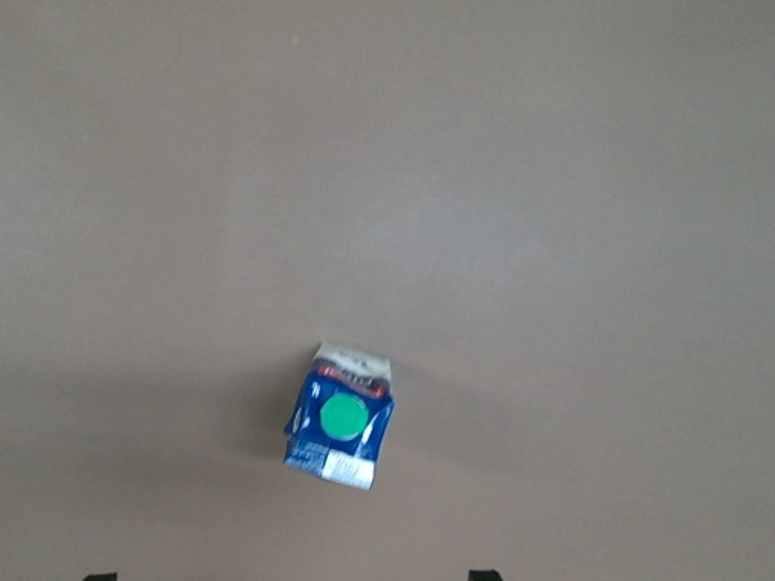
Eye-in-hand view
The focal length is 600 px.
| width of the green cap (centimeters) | 3.7 |
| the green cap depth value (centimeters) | 46.4 |
